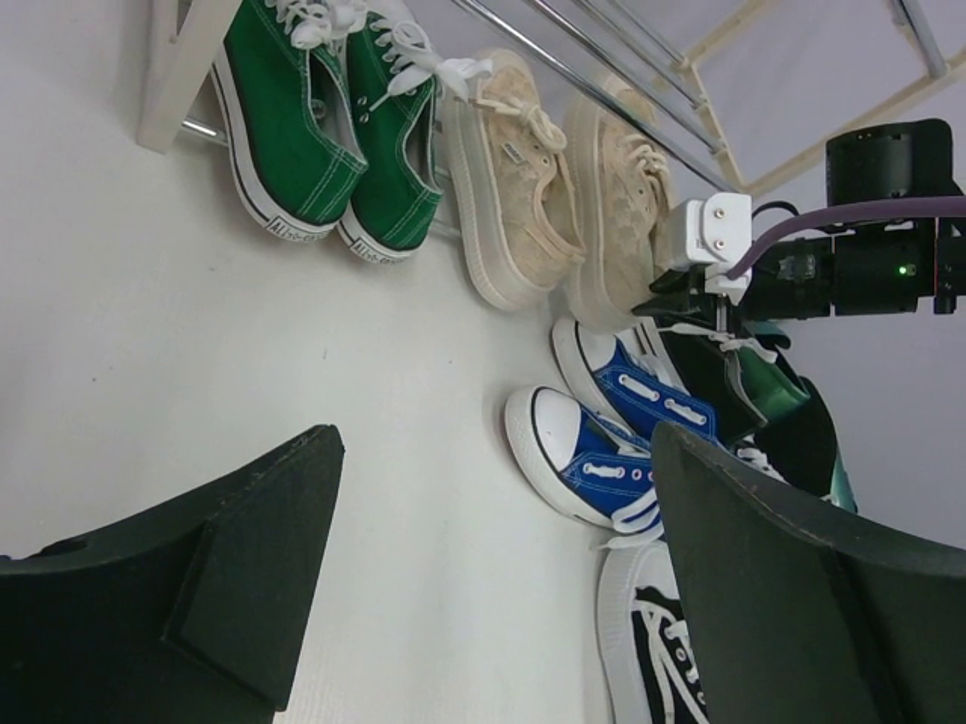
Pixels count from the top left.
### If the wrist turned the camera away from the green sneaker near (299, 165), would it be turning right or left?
right

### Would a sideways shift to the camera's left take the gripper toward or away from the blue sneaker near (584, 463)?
away from

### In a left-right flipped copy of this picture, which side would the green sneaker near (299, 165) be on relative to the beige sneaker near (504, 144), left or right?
right

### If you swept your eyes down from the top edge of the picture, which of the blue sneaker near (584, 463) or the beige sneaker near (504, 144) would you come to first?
the beige sneaker

